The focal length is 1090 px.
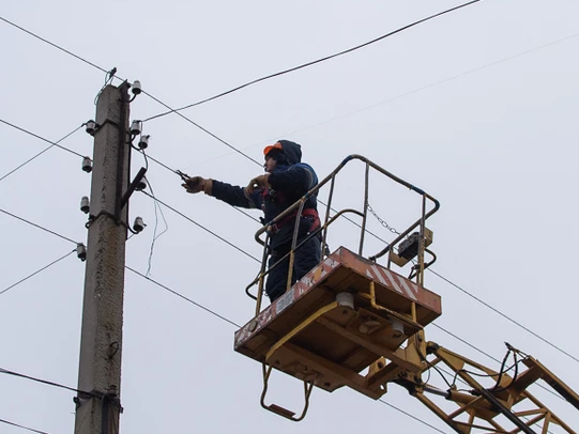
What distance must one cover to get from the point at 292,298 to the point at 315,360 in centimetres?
76

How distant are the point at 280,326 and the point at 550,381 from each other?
4.45 metres

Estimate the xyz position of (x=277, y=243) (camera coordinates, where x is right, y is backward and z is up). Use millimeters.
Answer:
(-102, -9439, -228)

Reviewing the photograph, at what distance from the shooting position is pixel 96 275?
8.09 metres

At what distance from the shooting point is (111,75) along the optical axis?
9.39m

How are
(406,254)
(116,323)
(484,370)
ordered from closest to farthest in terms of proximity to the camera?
1. (116,323)
2. (406,254)
3. (484,370)

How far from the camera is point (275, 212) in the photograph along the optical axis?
9509 millimetres

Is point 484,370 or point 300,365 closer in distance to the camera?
point 300,365

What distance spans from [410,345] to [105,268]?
2.66 meters

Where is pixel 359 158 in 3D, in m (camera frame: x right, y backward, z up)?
(0.57, -8.90, 0.48)

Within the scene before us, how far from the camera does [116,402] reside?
758 centimetres

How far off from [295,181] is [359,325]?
1455mm

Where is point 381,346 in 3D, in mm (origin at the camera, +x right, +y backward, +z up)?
(740, -8697, -1045)

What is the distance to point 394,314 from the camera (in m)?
8.33

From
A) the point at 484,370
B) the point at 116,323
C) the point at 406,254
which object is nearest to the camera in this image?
the point at 116,323

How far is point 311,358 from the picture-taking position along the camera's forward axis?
898cm

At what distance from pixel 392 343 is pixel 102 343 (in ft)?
7.67

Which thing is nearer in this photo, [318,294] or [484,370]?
[318,294]

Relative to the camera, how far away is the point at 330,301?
839cm

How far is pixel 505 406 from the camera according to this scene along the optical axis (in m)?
12.0

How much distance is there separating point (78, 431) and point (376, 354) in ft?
8.54

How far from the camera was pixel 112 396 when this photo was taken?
7.59 meters

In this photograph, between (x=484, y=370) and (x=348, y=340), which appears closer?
(x=348, y=340)
